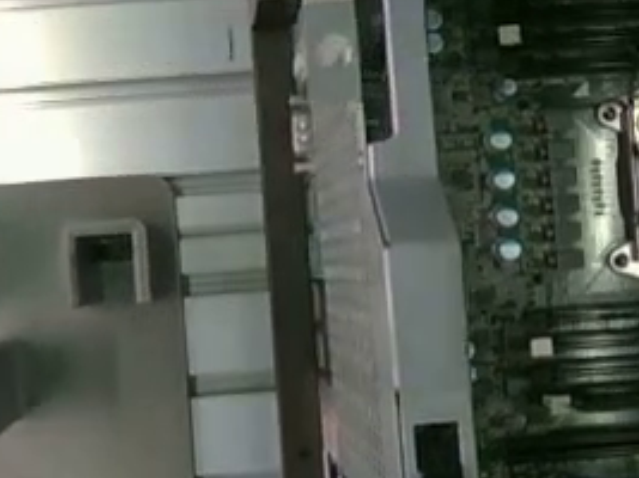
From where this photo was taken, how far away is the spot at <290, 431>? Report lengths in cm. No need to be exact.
The depth is 36 centimeters.

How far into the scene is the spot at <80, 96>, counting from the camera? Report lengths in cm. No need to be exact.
I'd say 37 centimeters.

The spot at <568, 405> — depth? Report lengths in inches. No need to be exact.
14 inches.

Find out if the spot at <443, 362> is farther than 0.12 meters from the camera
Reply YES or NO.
YES

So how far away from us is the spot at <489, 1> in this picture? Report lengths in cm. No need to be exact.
It's roughly 36 centimeters from the lens.

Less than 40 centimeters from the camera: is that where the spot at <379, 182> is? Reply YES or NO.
YES

